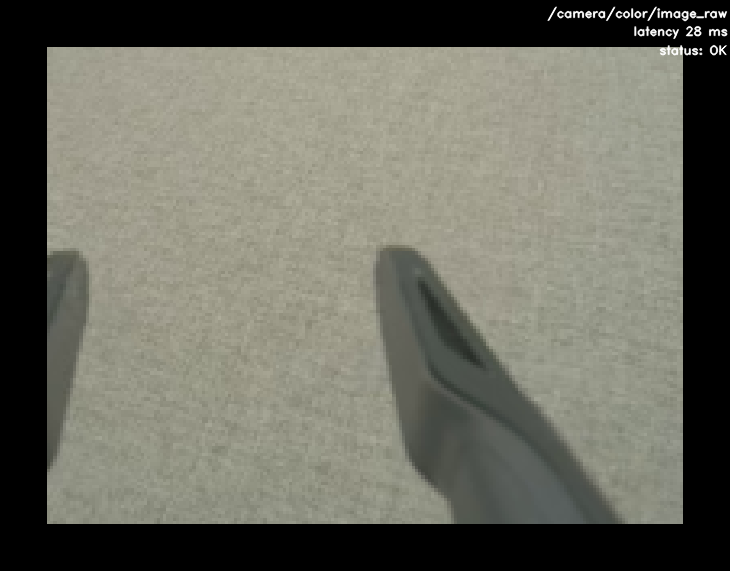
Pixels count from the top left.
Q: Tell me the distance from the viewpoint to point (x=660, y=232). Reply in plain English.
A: I'd say 25.0 centimeters.
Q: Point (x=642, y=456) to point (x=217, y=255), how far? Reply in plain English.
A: Roughly 13.3 centimeters in a straight line.
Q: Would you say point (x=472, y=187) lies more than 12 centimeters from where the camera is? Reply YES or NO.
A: YES
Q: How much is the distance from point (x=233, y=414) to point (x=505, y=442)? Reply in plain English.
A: ~13.6 centimeters
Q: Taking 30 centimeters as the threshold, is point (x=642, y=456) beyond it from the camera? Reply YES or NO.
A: NO
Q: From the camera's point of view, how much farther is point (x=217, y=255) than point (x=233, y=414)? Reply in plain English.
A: Approximately 3.6 centimeters.
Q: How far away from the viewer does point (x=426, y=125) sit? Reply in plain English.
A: Depth: 29.0 centimeters.
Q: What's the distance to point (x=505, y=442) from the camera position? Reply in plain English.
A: Approximately 8.3 centimeters.
